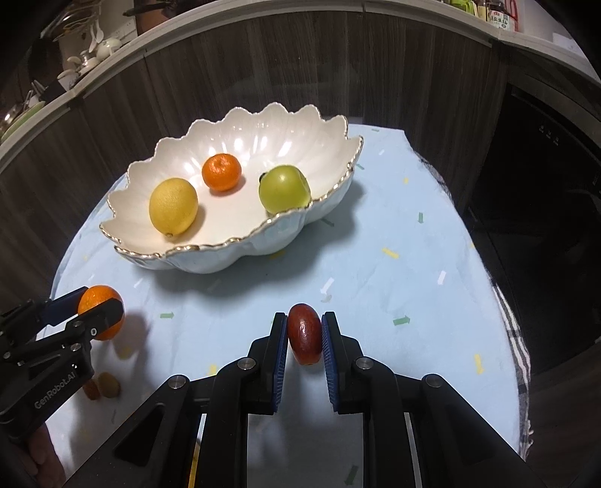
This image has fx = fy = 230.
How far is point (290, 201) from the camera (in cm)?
19.2
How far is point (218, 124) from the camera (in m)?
0.29
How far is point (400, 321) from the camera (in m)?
0.15
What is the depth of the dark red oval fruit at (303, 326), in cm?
11.9
